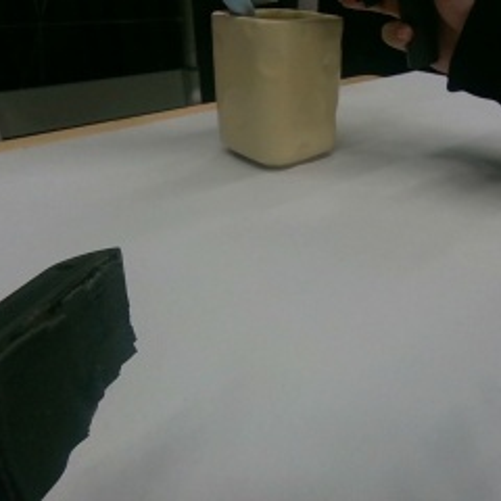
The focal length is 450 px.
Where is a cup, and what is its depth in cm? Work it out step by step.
Location: (278, 86)
Edge pixels: (216, 88), (339, 88)
Apparent span = 339 - 216 = 123 px
Real span ≈ 10.0 cm
Depth = focal length · real span / apparent span = 450 · 10.0 / 123 = 36.6 cm
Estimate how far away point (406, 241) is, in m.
0.282
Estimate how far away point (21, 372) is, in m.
0.060
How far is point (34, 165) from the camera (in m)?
0.363
